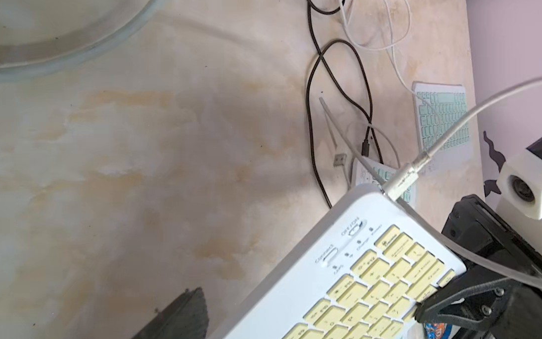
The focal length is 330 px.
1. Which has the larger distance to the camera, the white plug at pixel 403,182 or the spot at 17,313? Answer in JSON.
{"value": "spot at 17,313"}
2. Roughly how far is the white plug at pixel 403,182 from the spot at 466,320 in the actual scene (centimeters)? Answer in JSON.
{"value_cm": 15.5}
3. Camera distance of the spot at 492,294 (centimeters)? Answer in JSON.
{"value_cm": 22.4}
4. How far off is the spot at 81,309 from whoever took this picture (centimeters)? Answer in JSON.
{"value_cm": 23.3}
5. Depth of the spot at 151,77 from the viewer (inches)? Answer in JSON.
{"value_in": 10.1}
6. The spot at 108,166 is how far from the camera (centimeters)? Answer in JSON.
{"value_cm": 24.1}
